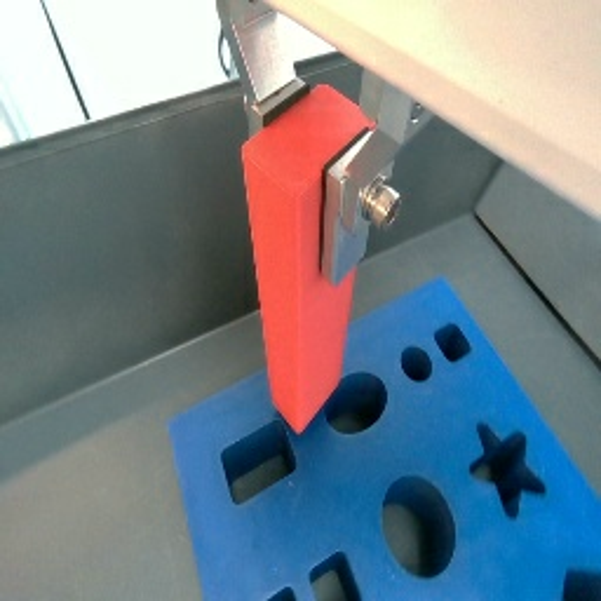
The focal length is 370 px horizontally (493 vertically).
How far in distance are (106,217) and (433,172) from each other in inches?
11.62

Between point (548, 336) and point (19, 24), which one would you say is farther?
point (548, 336)

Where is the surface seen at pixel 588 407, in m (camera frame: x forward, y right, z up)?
(0.304, 0.247, -0.067)

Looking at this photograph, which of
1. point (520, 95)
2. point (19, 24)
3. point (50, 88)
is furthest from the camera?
point (50, 88)

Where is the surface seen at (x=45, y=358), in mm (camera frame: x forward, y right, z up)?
(283, -193, -34)

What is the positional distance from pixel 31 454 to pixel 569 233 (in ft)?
1.599

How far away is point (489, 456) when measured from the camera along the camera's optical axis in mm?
256

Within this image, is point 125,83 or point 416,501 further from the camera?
point 125,83

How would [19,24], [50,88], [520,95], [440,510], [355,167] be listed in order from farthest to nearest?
[50,88]
[19,24]
[440,510]
[355,167]
[520,95]

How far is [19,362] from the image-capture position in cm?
27.6

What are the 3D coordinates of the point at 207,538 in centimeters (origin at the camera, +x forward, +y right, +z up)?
(21.0, -5.0, -10.3)

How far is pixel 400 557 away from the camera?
24.9 cm

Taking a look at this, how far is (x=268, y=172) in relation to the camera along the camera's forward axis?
11.9cm

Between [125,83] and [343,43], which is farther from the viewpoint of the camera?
[125,83]

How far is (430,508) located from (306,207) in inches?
7.58

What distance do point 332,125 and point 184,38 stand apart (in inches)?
10.33

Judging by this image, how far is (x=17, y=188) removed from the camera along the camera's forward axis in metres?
0.228

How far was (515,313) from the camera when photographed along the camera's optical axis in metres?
0.348

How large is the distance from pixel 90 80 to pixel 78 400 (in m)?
0.200

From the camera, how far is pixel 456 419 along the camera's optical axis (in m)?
0.245

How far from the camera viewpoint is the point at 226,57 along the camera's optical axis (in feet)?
1.079

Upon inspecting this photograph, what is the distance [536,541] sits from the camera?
21.0 centimetres

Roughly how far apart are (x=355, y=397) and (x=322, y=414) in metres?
0.045
